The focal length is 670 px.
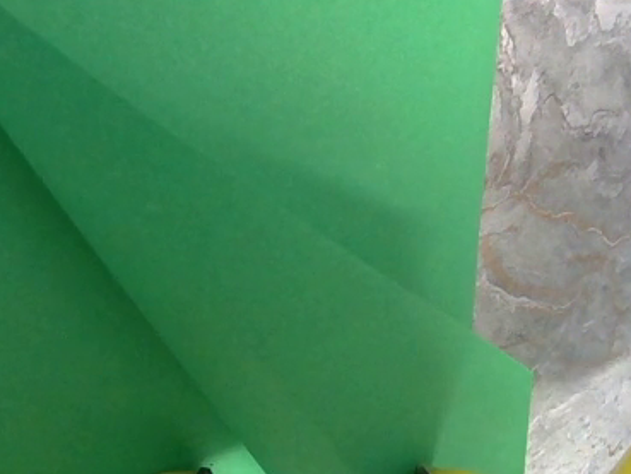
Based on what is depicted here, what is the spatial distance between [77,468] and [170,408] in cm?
1.3

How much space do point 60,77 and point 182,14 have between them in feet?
0.050

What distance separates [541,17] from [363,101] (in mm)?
48

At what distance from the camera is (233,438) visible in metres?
0.092

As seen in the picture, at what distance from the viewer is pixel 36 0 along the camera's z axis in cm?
6.1

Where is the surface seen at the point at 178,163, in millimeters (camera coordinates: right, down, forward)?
(-15, -8, 76)

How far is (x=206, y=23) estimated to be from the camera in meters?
0.074

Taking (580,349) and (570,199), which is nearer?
(570,199)

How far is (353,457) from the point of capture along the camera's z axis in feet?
0.349

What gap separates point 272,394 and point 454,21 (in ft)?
0.202

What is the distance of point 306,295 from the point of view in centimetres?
9.4

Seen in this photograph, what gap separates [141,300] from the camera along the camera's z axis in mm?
76

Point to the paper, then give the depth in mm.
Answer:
(176, 149), 75 mm

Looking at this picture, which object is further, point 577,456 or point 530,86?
point 577,456

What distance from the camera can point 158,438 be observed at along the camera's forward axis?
0.272 feet

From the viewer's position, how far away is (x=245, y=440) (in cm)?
9.4

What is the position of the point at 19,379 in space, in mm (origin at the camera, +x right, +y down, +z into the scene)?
(-31, 15, 69)

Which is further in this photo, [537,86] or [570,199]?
[570,199]
